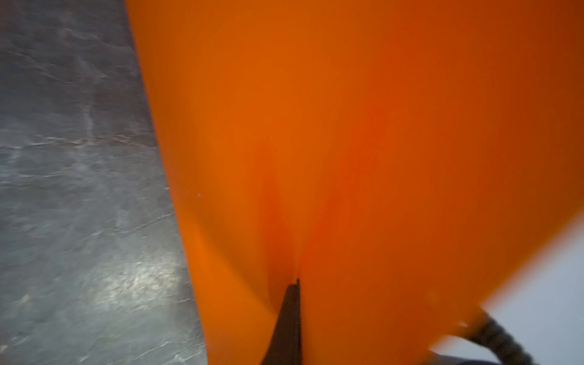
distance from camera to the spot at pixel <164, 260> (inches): 7
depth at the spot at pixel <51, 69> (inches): 5
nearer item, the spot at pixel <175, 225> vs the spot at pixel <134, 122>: spot at pixel <134, 122>
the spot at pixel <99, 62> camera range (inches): 5
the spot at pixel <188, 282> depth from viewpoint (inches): 7
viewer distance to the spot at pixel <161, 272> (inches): 7
